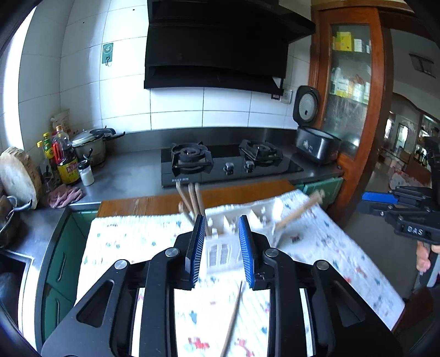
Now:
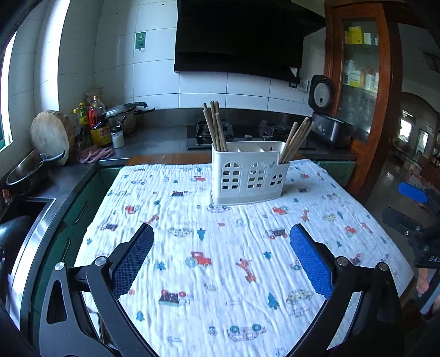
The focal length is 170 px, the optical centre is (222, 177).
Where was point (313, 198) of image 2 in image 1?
[307, 248]
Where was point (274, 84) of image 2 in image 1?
[255, 97]
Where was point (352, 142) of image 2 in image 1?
[339, 157]
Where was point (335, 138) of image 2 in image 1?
[323, 156]
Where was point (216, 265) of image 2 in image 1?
[214, 347]
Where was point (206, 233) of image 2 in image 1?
[198, 316]
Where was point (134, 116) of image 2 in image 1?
[103, 144]
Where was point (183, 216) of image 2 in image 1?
hidden
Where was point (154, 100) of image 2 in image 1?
[124, 122]
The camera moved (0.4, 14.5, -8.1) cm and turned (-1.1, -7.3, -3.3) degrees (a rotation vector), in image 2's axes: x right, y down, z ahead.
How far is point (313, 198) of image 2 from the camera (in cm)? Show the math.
Match in image 1: (307, 248)
Lens distortion: too large to triangulate
Estimated depth ~ 45.3 cm
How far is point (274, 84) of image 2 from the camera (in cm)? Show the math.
Match in image 1: (255, 97)
Lens distortion: too large to triangulate
Estimated depth ~ 109.7 cm
